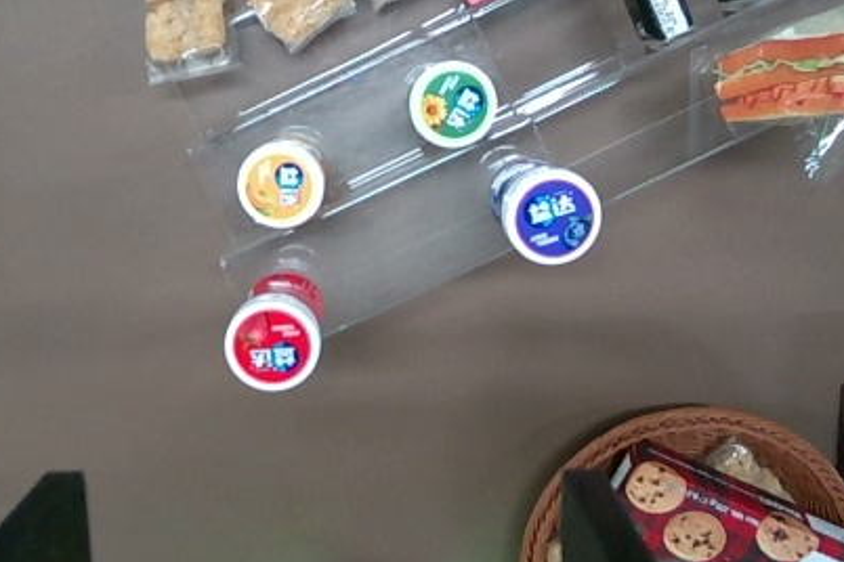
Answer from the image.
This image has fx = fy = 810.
Is the breadth of the green gum smaller than 10 cm? Return a boolean.
Answer: true
Estimate the true distance between the blue bottle located at 551,212 and the orange bottle located at 280,181. Give it in cm.
Answer: approx 17.2 cm
I'd like the distance from the camera to the blue bottle located at 551,212. Give it in cm.
Answer: Roughly 45.9 cm.
